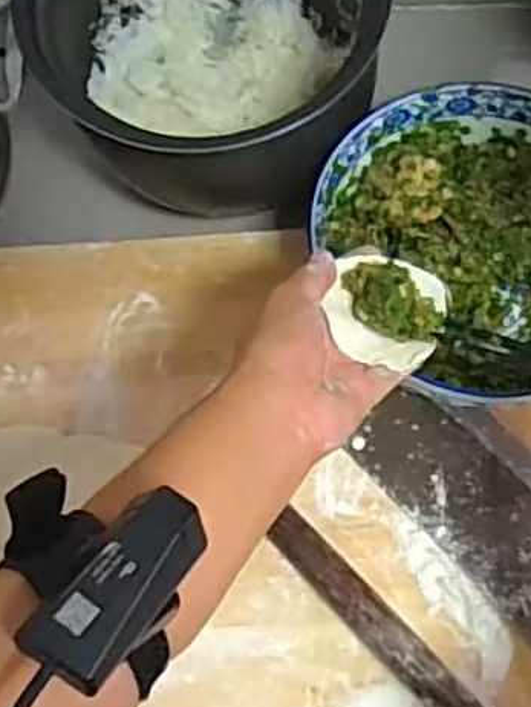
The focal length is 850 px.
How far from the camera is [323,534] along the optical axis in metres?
0.548

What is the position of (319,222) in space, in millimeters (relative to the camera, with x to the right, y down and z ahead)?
(36, -86, 564)

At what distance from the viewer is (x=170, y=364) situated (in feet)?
2.017

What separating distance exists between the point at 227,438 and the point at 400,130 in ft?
1.022

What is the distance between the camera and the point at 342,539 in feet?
1.817

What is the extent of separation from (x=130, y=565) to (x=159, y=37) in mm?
511

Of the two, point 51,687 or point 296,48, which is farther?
point 296,48

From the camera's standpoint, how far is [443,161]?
1.917 feet

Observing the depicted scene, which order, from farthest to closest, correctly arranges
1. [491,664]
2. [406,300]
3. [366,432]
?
[366,432]
[491,664]
[406,300]

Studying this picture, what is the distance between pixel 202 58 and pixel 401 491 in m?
0.373

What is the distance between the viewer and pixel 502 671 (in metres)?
0.513

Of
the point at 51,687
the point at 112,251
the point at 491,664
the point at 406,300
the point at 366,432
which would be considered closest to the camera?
the point at 51,687

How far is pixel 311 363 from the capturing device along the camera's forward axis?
0.408m

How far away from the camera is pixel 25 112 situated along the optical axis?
689mm

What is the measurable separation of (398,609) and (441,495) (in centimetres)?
7.9

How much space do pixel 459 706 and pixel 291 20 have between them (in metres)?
0.515

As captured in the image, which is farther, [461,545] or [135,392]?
[135,392]

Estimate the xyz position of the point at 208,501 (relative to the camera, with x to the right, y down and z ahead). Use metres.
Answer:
(-0.023, 0.063, 0.362)

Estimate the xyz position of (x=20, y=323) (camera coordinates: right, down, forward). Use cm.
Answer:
(-17.3, -2.1, 63.5)

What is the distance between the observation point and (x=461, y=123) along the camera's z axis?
0.607m

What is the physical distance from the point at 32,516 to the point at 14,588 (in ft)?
0.089

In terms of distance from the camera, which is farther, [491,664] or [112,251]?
[112,251]

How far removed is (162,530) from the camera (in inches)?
12.07
